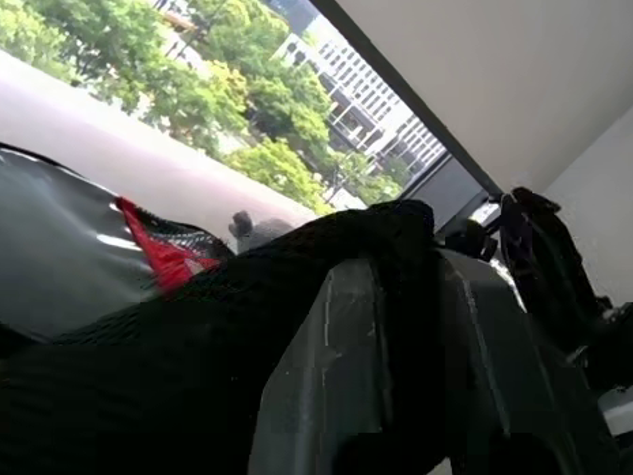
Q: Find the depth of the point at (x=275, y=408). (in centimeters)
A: It's roughly 6.6 centimeters from the lens.
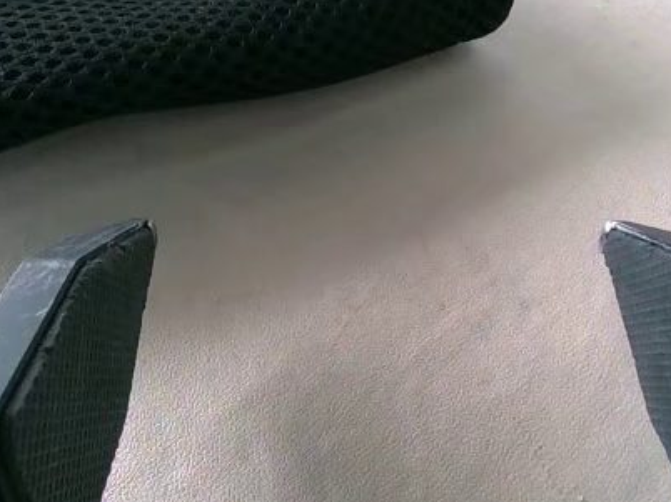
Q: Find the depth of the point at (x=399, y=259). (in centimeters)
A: It's roughly 13.7 centimeters from the lens.
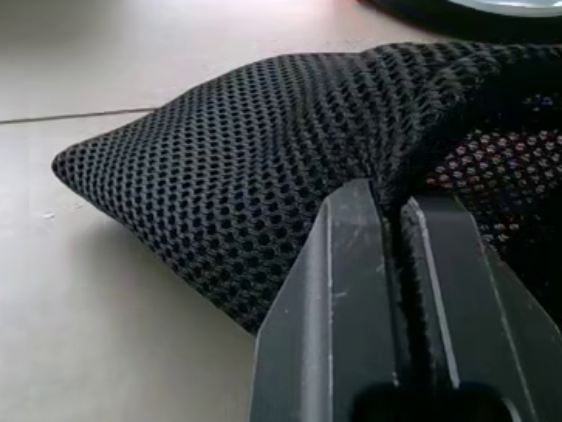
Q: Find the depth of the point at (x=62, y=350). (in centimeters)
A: It's roughly 15.4 centimeters from the lens.
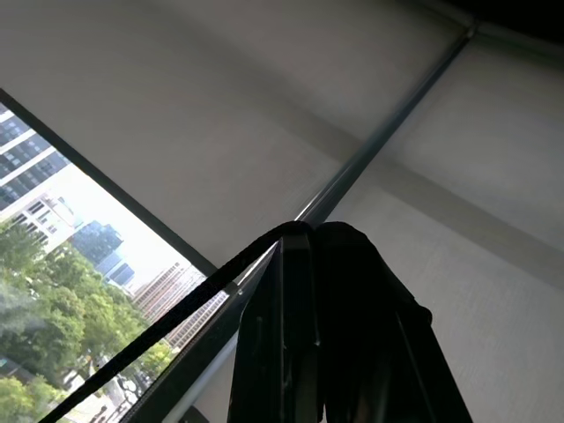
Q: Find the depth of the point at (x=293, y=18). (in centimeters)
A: It's roughly 88.1 centimeters from the lens.
